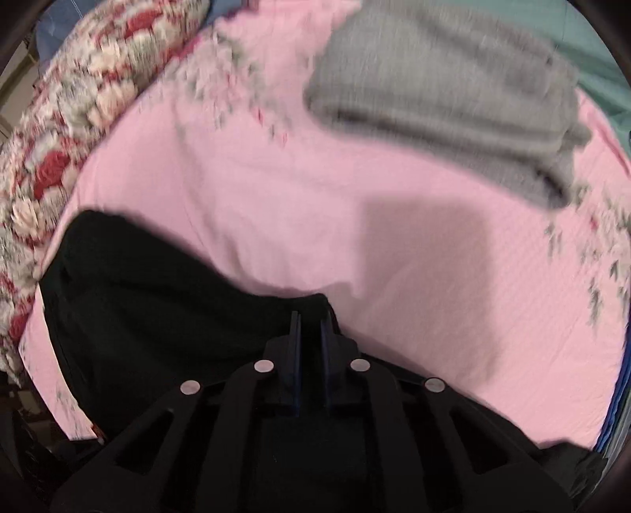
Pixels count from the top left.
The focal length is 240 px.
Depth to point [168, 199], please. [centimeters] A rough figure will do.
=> 19 centimeters.
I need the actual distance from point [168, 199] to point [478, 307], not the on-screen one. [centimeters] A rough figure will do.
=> 27 centimeters.
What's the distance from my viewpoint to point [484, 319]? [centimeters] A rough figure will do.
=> 13 centimeters.
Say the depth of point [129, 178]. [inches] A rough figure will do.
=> 8 inches.
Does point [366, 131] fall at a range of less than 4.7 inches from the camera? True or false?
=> False.
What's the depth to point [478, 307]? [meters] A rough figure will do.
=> 0.14 meters.
